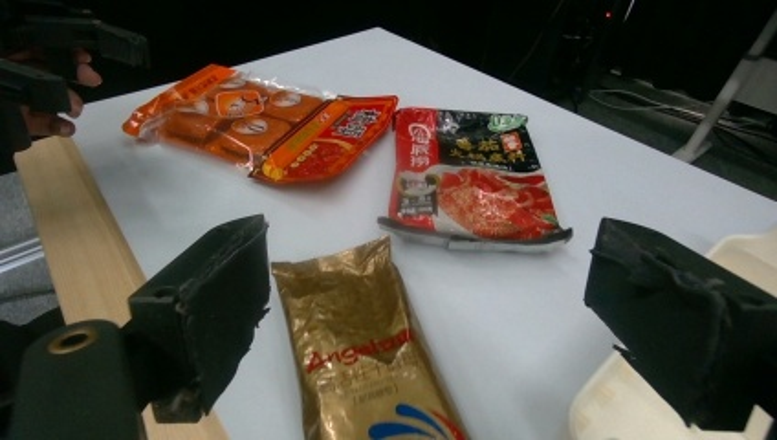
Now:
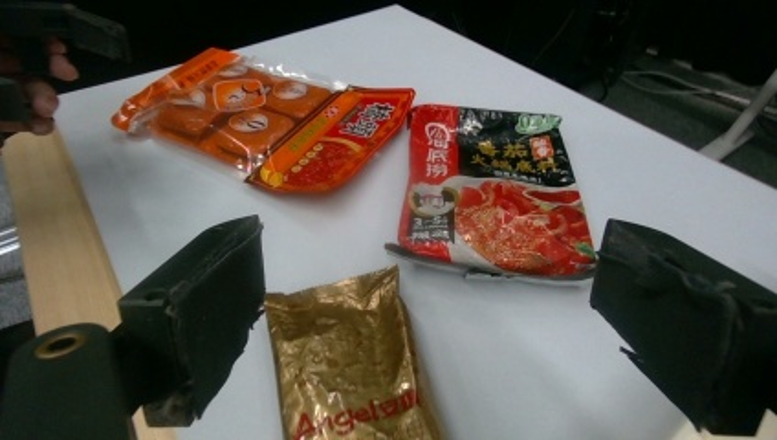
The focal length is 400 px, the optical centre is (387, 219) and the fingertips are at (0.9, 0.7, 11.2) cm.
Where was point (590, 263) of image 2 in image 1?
[554, 228]
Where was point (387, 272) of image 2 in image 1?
[380, 242]
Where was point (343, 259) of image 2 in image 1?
[340, 238]
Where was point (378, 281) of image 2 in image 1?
[373, 250]
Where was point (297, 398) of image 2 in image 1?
[308, 341]
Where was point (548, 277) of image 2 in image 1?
[519, 241]
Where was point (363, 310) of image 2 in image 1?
[360, 276]
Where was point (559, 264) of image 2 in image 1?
[528, 231]
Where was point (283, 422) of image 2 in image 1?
[296, 361]
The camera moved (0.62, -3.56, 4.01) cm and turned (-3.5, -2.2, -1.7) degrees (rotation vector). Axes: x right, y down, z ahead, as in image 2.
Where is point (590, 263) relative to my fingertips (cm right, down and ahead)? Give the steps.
Same point in image 1: (554, 228)
Lens distortion: small
With the camera's turn undone = (554, 228) rotated by (3.5, 2.2, 1.7) degrees = (572, 209)
Disparity in y = 209 - 263 = -54 px
Pixels from centre = 209 - 219 = -10 px
Depth = (focal length * move down - pixels from centre * move ahead) / disparity = (400 * (-3.56) - (-10) * 4.01) / (-54) = (-1424 - (-40.1)) / (-54) = -1383.9 / (-54) = 25.6 cm
Right of the camera = (x - centre x) * depth / focal length = (590 - 387) * 25.6 / 400 = 13.0 cm
Down from the camera = (y - centre y) * depth / focal length = (263 - 219) * 25.6 / 400 = 2.8 cm
Offset = (right, down, depth) - fingertips = (13.0, 2.8, 25.6) - (0.9, 0.7, 11.2) = (12.1, 2.1, 14.4) cm
Would closing now pinch that exact spot? no
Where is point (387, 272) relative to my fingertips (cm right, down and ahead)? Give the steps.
Same point in image 1: (380, 242)
Lens distortion: small
With the camera's turn undone = (380, 242) rotated by (3.5, 2.2, 1.7) degrees = (395, 218)
Disparity in y = 218 - 272 = -54 px
Pixels from centre = 218 - 219 = -1 px
Depth = (focal length * move down - pixels from centre * move ahead) / disparity = (400 * (-3.56) - (-1) * 4.01) / (-54) = (-1424 - (-4.01)) / (-54) = -1419.99 / (-54) = 26.3 cm
Right of the camera = (x - centre x) * depth / focal length = (387 - 387) * 26.3 / 400 = 0.0 cm
Down from the camera = (y - centre y) * depth / focal length = (272 - 219) * 26.3 / 400 = 3.5 cm
Offset = (right, down, depth) - fingertips = (0.0, 3.5, 26.3) - (0.9, 0.7, 11.2) = (-0.9, 2.8, 15.1) cm
Would closing now pinch that exact spot? no
